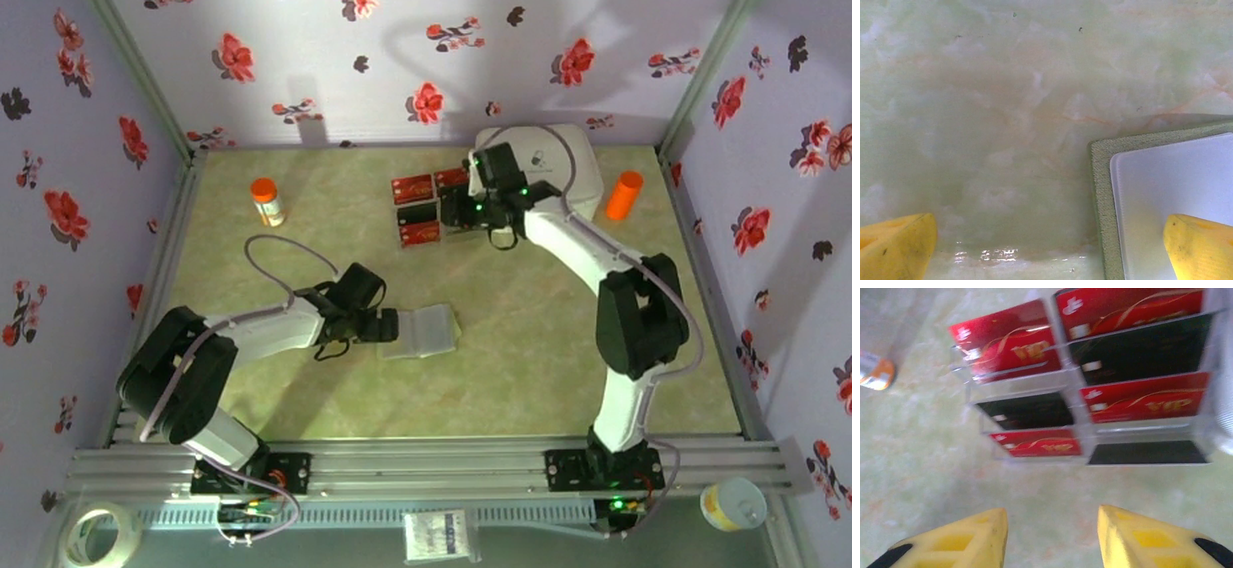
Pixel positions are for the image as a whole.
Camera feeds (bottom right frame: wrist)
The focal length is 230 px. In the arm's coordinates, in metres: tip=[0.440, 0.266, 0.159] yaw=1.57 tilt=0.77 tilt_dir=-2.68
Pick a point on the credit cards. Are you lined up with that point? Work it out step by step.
Credit cards: at (1116, 363)
Where the gripper would land if lowered straight down: (1111, 496)
Offset right in the image ≈ 0.025 m
Offset up in the image ≈ 0.097 m
Image right, in the arm's axes = (cos(yaw), sin(yaw)) = (cos(1.57), sin(1.57)) = (0.001, 1.000)
Image up, in the arm's axes = (-sin(yaw), cos(yaw)) = (-1.000, 0.001)
Move = offset right × image right + offset up × image up = 0.025 × (0.001, 1.000) + 0.097 × (-1.000, 0.001) = (-0.097, 0.025) m
Goal = tip + move = (0.440, 0.266) + (-0.097, 0.025) = (0.343, 0.291) m
Length of the move = √((-0.097)² + 0.025²) = 0.100 m
Lined up (within 0.02 m)? 0.100 ≥ 0.02, so no
